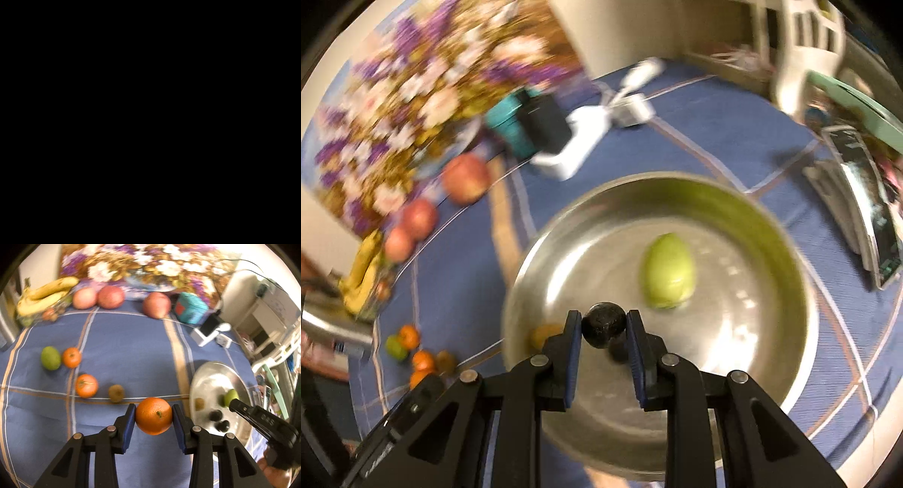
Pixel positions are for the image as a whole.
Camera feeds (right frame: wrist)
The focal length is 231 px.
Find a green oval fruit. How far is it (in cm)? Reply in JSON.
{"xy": [669, 275], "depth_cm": 14.5}
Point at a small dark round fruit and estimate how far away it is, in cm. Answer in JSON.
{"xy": [604, 325], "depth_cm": 11.4}
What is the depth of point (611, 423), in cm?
14.3
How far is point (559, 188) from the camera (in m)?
0.260
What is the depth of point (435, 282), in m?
0.271
